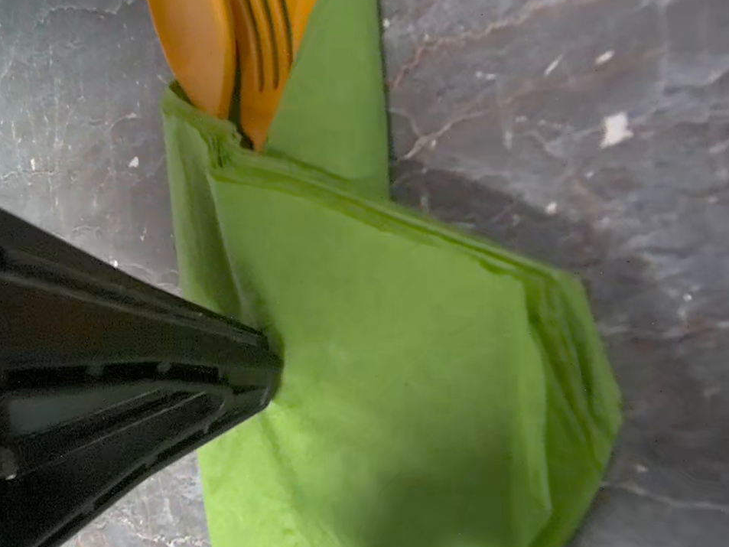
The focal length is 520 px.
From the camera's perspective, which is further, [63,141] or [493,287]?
[63,141]

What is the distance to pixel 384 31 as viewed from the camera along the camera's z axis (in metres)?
0.12

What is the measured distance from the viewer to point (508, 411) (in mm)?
96

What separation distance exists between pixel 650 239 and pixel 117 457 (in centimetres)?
10.6

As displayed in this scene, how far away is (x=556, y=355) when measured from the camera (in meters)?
0.09

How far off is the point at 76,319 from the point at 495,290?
0.234ft

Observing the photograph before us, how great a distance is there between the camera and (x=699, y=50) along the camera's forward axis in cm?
9.1

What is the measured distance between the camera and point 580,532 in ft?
0.33

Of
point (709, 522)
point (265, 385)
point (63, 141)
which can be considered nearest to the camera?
point (709, 522)

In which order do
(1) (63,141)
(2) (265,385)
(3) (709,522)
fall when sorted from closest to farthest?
(3) (709,522), (2) (265,385), (1) (63,141)

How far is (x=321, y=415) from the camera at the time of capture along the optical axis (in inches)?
4.48

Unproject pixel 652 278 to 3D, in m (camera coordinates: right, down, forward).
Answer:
(0.045, 0.001, 0.094)

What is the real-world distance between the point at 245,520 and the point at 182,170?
0.09m

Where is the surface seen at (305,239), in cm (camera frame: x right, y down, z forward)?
(-1.3, -0.6, 11.0)

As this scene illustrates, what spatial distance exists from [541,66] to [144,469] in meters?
0.11

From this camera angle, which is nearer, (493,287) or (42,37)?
(493,287)

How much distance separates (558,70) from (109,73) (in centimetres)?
13.9

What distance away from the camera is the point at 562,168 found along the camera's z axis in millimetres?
100

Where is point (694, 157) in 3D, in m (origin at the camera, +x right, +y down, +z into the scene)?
(0.049, -0.016, 0.091)

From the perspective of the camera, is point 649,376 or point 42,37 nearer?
point 649,376

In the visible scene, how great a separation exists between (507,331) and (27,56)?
0.684 ft

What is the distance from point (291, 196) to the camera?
4.28 inches

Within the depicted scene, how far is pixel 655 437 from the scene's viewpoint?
0.09 metres
